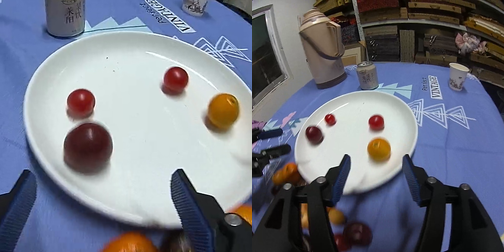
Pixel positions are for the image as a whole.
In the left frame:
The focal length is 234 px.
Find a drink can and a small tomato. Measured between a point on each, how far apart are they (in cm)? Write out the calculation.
Drink can: at (65, 8), depth: about 32.4 cm
Small tomato: at (80, 102), depth: about 22.2 cm
Gap across the image: about 15.1 cm
Depth gap = 32.4 - 22.2 = 10.2 cm
Total distance = sqrt(gap across the image^2 + depth gap^2) = sqrt(15.1^2 + 10.2^2) = 18.2 cm
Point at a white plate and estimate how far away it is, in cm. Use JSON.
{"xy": [141, 169], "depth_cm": 20.1}
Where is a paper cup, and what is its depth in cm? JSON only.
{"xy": [196, 1], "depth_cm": 45.1}
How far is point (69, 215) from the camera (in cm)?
17.5
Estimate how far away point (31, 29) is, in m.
0.376
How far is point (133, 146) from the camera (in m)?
0.219
